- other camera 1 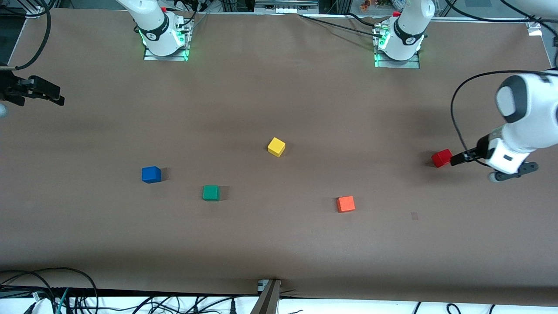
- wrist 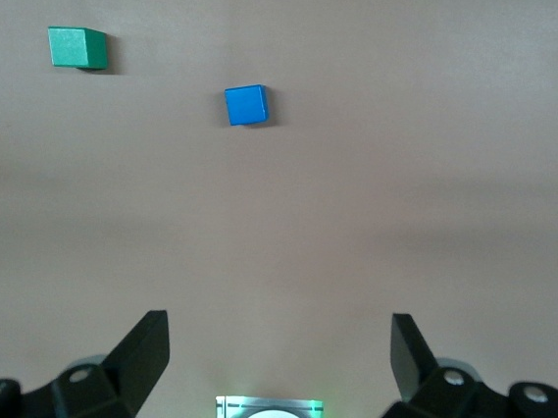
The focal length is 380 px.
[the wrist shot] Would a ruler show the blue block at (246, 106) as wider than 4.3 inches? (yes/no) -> No.
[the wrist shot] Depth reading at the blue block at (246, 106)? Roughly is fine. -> 20 inches, roughly.
